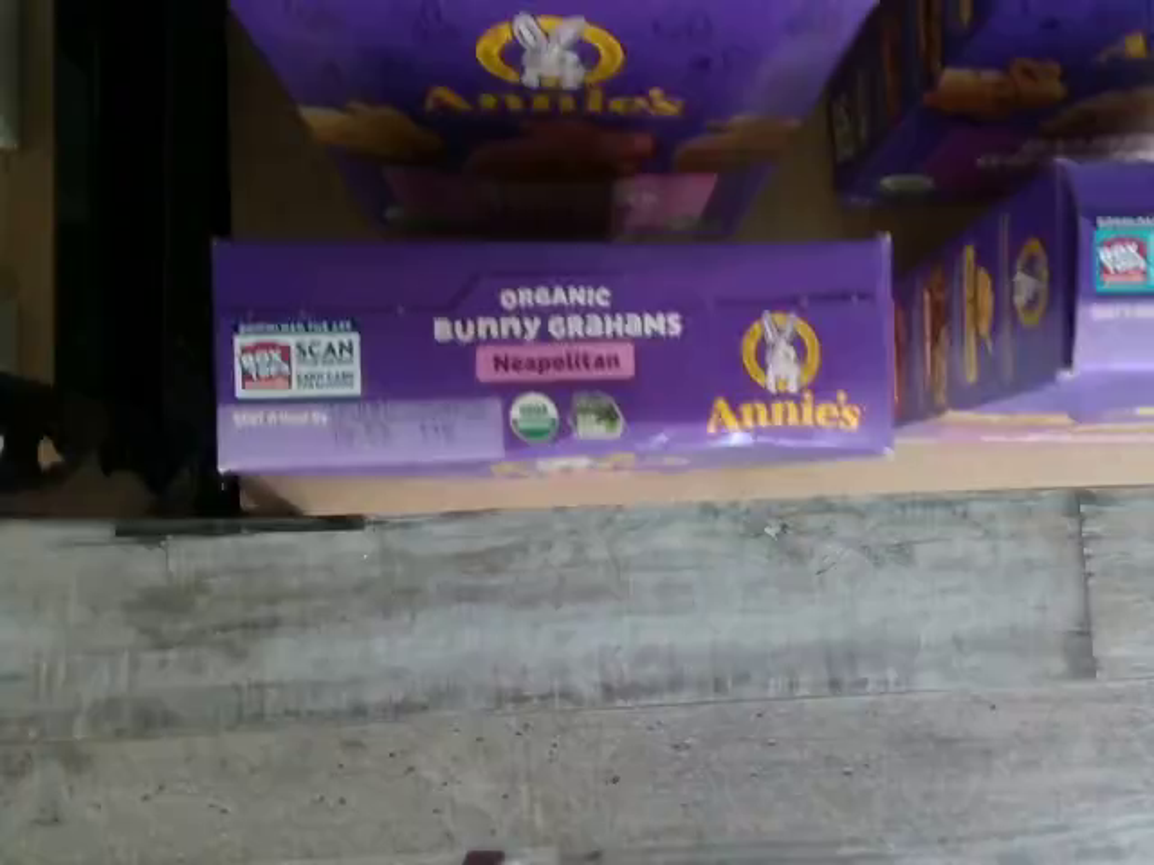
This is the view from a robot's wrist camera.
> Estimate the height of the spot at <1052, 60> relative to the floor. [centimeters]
Around 20.8 cm
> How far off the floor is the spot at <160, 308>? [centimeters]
Around 13.0 cm
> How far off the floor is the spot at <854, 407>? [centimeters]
Around 27.3 cm
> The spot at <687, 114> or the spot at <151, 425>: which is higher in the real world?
The spot at <687, 114>
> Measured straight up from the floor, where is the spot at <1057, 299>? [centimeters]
Around 26.7 cm
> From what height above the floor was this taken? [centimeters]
Around 48.8 cm
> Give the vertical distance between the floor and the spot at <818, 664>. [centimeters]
Around 0.0 cm
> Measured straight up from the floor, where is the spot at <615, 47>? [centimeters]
Around 25.1 cm
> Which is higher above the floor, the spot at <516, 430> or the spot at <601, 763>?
The spot at <516, 430>
